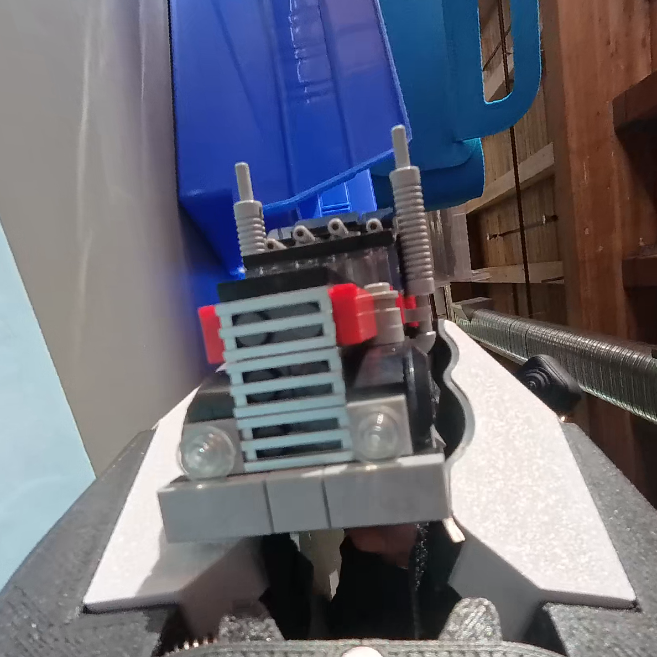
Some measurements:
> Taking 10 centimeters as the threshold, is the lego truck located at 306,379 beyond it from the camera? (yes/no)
no
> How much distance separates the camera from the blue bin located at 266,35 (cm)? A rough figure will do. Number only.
23
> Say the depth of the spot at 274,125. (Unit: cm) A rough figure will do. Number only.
21
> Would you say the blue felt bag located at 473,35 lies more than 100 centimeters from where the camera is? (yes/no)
no
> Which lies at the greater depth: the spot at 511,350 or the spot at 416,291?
spot at 511,350
